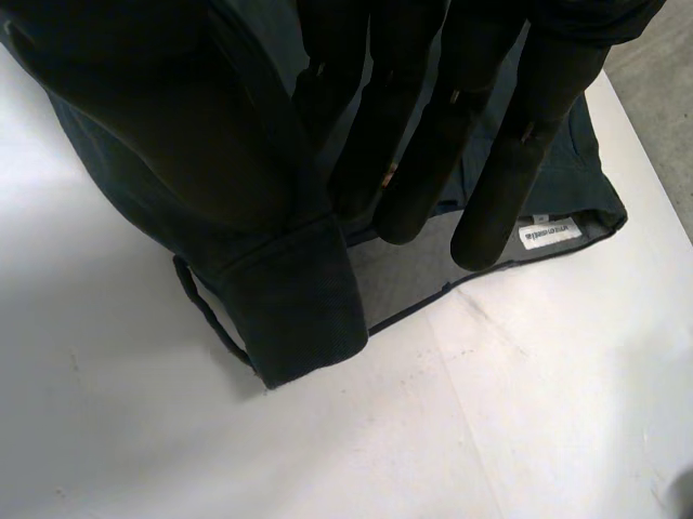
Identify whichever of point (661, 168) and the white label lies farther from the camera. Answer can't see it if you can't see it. Point (661, 168)
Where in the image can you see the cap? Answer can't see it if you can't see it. can't see it
